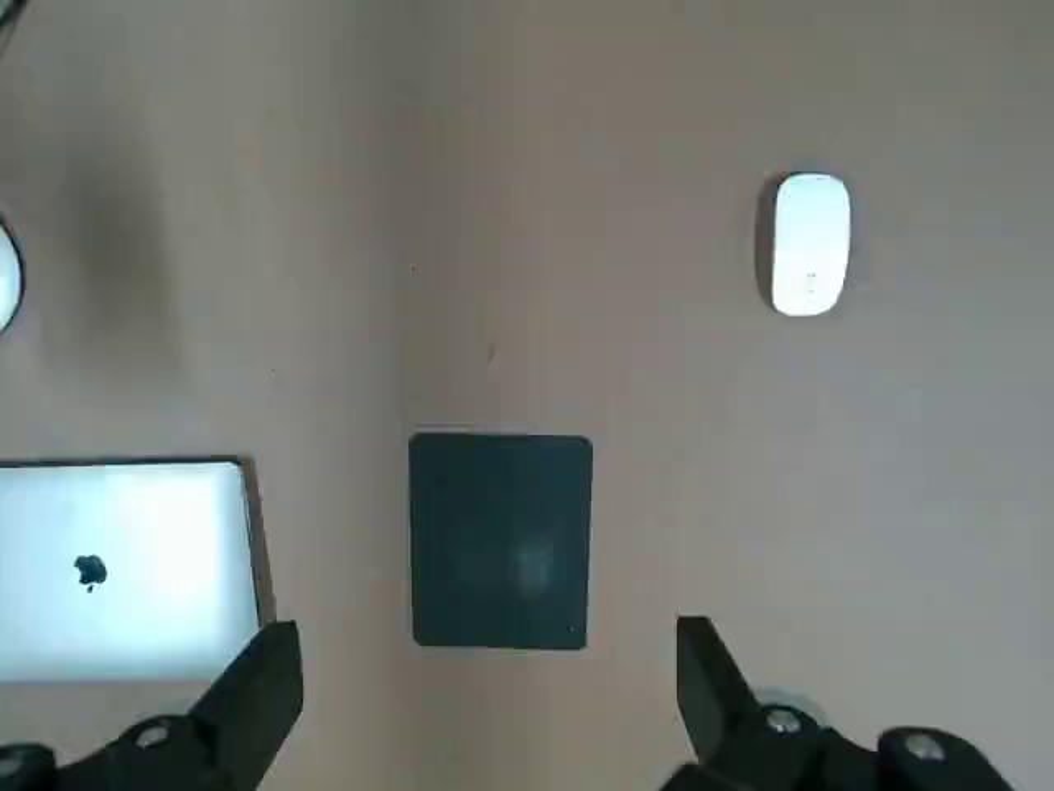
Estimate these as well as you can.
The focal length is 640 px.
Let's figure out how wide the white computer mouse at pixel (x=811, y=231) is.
6.0 cm
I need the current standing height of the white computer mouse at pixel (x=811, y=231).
2.0 cm
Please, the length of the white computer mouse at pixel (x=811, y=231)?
11.2 cm
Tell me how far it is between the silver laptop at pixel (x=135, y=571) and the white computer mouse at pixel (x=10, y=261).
29.6 cm
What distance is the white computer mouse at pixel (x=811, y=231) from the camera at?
50.6 cm
